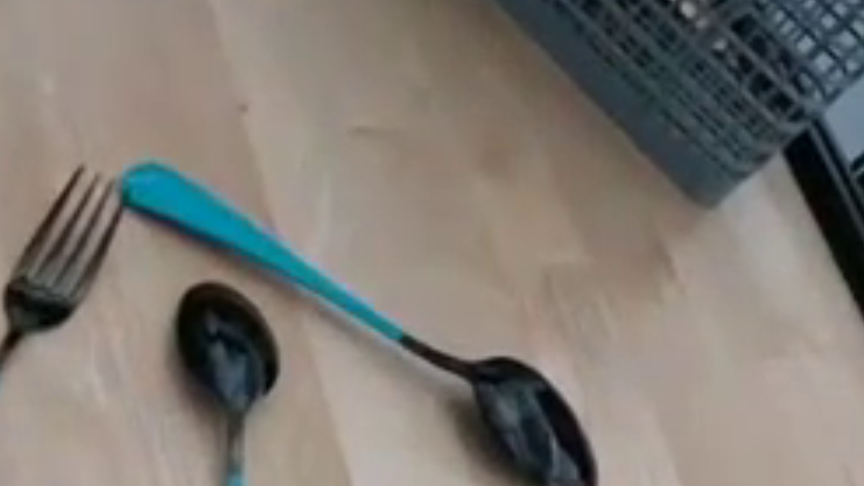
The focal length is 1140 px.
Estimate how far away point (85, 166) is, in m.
0.384
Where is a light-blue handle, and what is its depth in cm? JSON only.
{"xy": [166, 197], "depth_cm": 38.9}
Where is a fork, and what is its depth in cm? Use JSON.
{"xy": [57, 267], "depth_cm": 35.9}
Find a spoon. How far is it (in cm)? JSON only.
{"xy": [540, 442], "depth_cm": 40.9}
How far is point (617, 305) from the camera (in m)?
0.478
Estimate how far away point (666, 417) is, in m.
0.460
